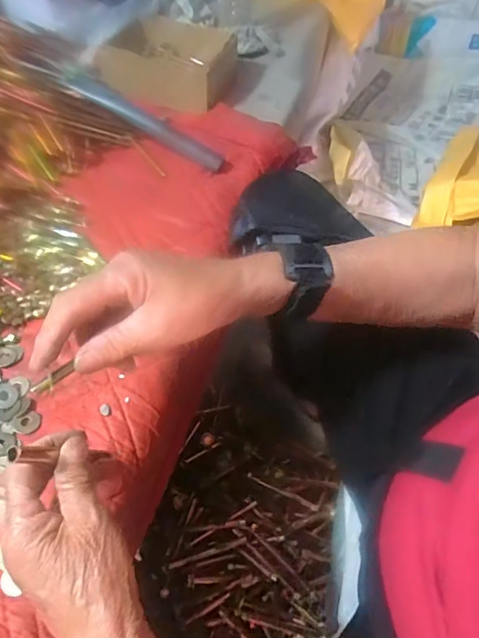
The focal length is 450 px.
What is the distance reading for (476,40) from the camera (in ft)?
4.845

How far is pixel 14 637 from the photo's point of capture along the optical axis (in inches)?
11.51

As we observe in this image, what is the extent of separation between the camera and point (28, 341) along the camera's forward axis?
423 millimetres

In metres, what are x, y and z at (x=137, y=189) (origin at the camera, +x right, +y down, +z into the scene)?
(-0.132, -0.168, 0.570)

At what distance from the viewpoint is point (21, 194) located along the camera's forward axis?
536 mm

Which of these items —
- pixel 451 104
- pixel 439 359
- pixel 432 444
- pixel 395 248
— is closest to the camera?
pixel 395 248

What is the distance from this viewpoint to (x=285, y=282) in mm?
301

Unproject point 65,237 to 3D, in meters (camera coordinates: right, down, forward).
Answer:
(-0.201, -0.094, 0.506)

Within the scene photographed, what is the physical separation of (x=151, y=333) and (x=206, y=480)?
17.54 inches

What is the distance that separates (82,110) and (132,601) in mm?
592

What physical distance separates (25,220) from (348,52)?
2.920 feet

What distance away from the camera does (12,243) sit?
19.32 inches

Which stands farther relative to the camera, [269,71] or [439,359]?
[269,71]

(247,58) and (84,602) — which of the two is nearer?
(84,602)

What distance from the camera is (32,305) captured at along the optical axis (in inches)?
17.61

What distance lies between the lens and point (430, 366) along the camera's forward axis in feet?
1.538

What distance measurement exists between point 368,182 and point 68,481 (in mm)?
1128

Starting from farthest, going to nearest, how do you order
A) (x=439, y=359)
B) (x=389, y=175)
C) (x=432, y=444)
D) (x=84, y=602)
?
(x=389, y=175), (x=439, y=359), (x=432, y=444), (x=84, y=602)

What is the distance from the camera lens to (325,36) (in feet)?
3.387

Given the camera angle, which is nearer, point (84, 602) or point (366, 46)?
point (84, 602)

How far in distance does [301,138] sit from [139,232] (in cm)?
87.1

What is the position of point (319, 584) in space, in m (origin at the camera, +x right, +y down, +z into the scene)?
(0.100, 0.341, 0.610)

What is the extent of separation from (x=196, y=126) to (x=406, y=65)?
119.6 centimetres
